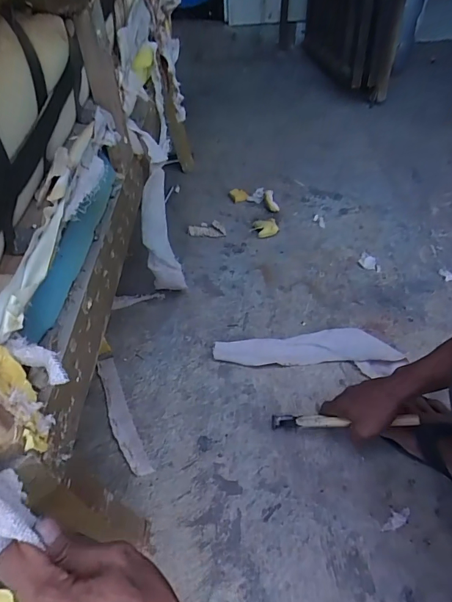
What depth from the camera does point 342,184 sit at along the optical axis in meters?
1.196

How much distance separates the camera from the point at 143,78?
2.382ft

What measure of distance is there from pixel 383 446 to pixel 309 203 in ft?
2.263

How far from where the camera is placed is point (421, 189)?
1.160 meters

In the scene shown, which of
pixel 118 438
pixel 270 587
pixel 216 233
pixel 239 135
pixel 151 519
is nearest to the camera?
pixel 270 587

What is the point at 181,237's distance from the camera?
1003mm

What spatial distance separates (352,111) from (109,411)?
145.3 cm

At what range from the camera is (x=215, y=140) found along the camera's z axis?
149.9 cm

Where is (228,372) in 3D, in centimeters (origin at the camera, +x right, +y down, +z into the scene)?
(0.5, 13.4, 74.4)

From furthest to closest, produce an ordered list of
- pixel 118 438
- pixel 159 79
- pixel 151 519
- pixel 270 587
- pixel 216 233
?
pixel 216 233
pixel 159 79
pixel 118 438
pixel 151 519
pixel 270 587

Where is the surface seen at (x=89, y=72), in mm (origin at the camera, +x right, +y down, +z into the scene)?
(-159, -265, 464)

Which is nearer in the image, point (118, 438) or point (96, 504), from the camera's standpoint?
point (96, 504)

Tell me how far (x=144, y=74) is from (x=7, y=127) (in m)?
0.517

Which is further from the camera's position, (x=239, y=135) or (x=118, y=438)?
(x=239, y=135)

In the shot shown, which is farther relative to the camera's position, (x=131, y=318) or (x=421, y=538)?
(x=131, y=318)

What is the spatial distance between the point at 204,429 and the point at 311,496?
0.641 feet

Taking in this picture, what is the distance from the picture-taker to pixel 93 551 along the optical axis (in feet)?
0.837

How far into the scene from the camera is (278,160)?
4.827ft

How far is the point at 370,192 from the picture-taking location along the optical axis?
1.152 m

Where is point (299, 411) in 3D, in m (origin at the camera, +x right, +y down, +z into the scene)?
(0.126, 0.189, 0.685)

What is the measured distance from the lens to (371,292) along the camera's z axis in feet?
2.862

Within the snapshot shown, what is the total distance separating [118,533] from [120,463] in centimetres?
10.3

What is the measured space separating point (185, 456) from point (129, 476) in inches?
3.54
